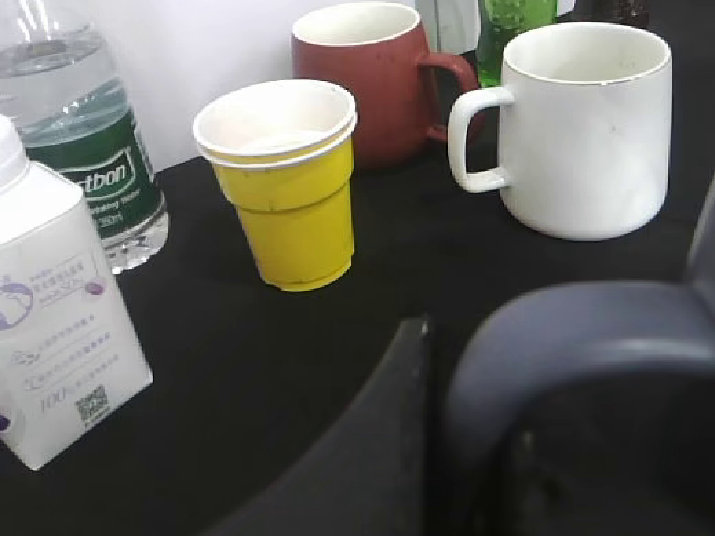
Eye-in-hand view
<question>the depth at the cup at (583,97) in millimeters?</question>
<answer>approx. 305 mm</answer>
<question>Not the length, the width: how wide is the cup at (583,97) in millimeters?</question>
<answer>approx. 108 mm</answer>
